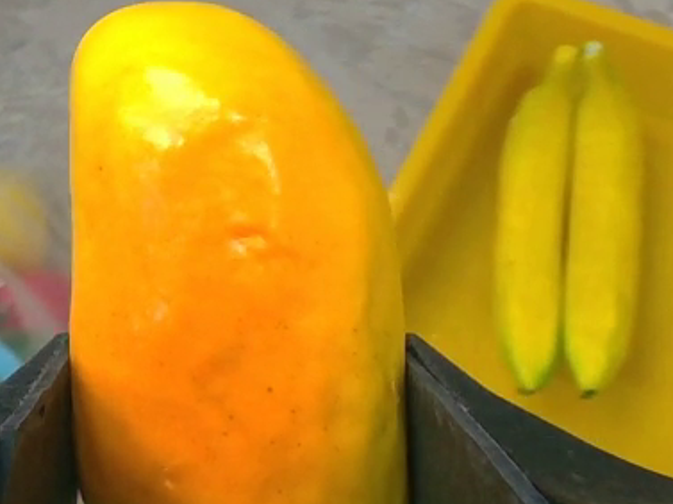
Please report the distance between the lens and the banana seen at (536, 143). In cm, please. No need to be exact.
41
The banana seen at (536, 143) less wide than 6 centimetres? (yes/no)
Yes.
